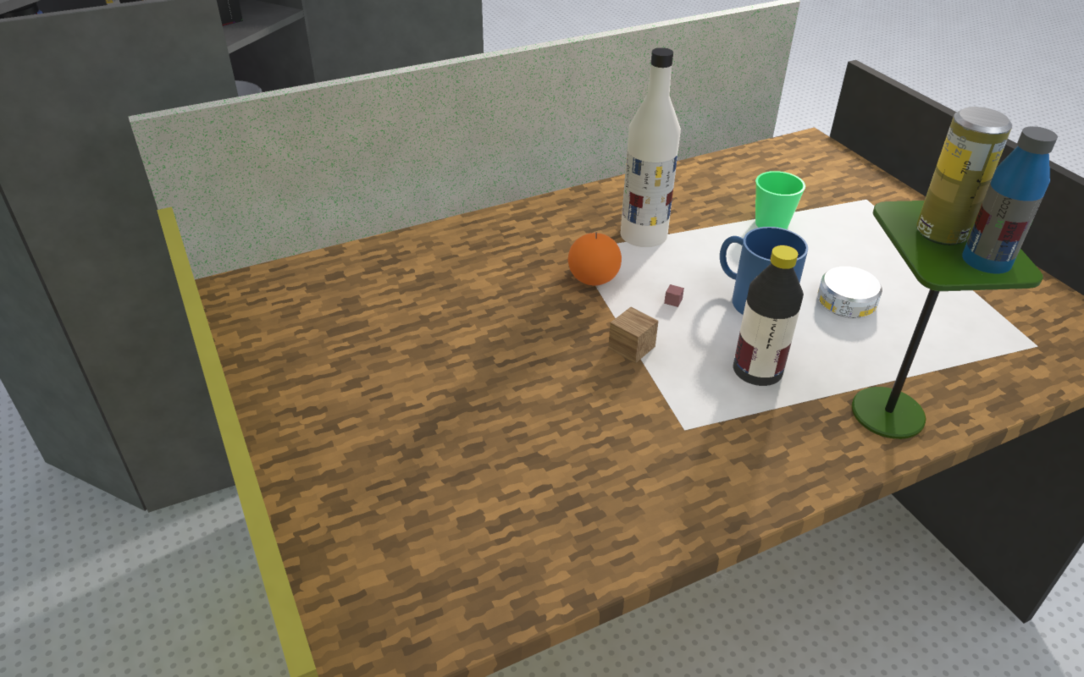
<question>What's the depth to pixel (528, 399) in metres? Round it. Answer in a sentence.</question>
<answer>The z-distance from the camera to pixel (528, 399) is 1.1 m.</answer>
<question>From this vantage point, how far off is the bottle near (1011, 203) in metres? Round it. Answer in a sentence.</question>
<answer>Looking through the camera, the bottle near (1011, 203) is about 0.8 m away.</answer>
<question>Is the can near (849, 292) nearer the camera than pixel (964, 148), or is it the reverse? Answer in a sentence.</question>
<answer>Of the can near (849, 292) and pixel (964, 148), the shallower in depth is pixel (964, 148).</answer>
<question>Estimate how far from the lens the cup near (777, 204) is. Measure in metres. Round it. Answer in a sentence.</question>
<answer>In camera coordinates, the cup near (777, 204) has a depth of 1.4 m.</answer>
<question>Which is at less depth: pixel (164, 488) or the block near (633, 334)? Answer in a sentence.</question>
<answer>Pixel (164, 488) and the block near (633, 334) differ in depth, and the closer of them is the block near (633, 334).</answer>
